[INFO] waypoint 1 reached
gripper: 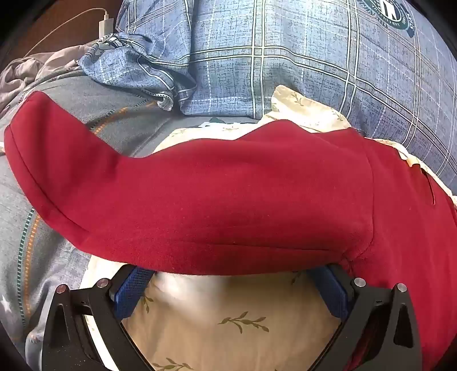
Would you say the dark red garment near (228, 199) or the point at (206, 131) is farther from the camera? That would be the point at (206, 131).
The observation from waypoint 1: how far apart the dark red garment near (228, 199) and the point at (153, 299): Roughly 82mm.
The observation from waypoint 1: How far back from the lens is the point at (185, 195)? The point at (185, 195) sits about 93mm away.
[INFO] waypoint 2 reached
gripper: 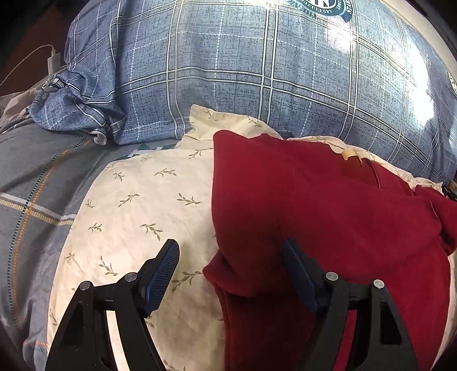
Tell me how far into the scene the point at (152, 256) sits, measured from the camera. That's 125mm.
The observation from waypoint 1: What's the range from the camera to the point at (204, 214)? The camera is 86mm from the point at (204, 214).
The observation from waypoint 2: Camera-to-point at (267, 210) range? Somewhere near 133mm.
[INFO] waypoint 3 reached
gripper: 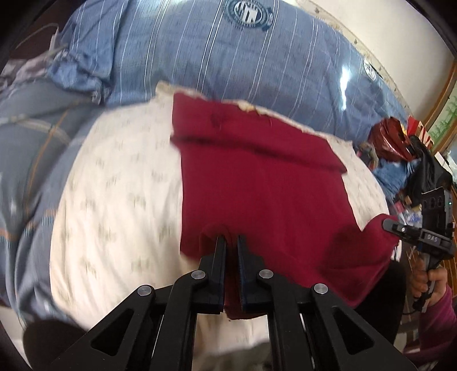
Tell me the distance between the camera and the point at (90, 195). 198mm.
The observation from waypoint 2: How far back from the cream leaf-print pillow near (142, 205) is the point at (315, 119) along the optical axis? That's about 83mm.
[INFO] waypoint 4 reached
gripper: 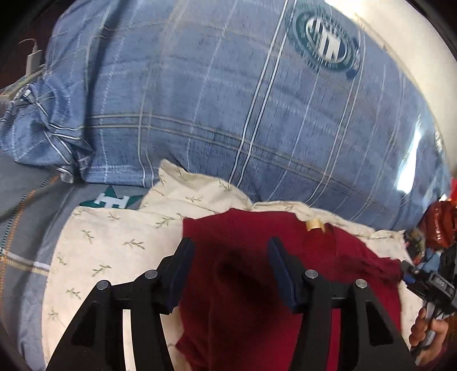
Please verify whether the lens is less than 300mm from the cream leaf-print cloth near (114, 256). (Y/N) Y
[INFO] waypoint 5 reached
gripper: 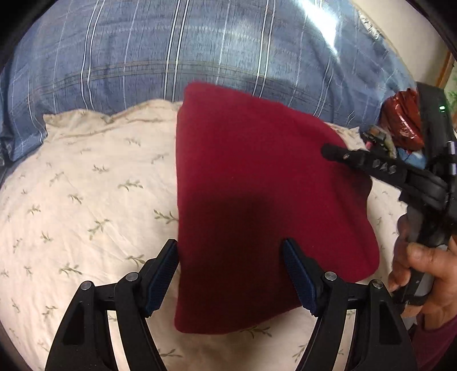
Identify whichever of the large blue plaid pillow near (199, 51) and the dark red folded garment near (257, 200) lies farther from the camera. The large blue plaid pillow.
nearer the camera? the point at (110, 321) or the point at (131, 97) I'd say the point at (110, 321).
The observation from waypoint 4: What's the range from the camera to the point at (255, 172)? About 225mm.
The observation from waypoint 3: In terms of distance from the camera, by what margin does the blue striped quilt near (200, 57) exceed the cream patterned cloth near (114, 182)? 136mm more distance.
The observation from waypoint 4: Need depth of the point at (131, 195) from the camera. 226mm, roughly.
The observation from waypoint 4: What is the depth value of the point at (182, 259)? Roughly 91mm.
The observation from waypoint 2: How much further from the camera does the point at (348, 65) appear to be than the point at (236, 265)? 73mm behind.
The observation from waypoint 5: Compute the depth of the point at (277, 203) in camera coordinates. Roughly 131mm from the viewpoint.
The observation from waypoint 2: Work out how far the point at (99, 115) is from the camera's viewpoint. The camera is 212mm from the point at (99, 115).
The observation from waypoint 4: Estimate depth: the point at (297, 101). 189mm, roughly.
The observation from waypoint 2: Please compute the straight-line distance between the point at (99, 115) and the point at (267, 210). Somewhere around 296mm.
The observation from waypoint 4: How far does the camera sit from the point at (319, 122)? Around 202mm.
